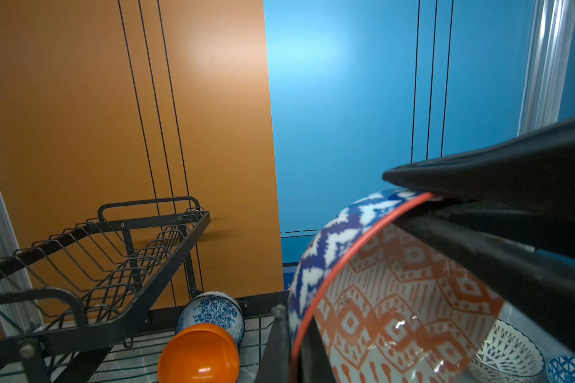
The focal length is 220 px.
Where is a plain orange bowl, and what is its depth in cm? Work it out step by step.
Position in the image: (198, 360)
Edges: (159, 359), (239, 359)
Span in the image = 239 - 159 = 80 px
Actual span ≈ 11.1 cm
Depth = focal length × actual span / span in the image = 220 × 11.1 / 80 = 30.5 cm
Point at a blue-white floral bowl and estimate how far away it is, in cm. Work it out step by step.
Position in the image: (214, 308)
Edges: (183, 309), (244, 322)
Span in the image = √((244 - 183)² + (322 - 309)²) = 62 px
Actual span ≈ 10.4 cm
Depth = focal length × actual span / span in the image = 220 × 10.4 / 62 = 36.9 cm
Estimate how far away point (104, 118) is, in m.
0.46
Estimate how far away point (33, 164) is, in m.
0.47
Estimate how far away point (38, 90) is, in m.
0.44
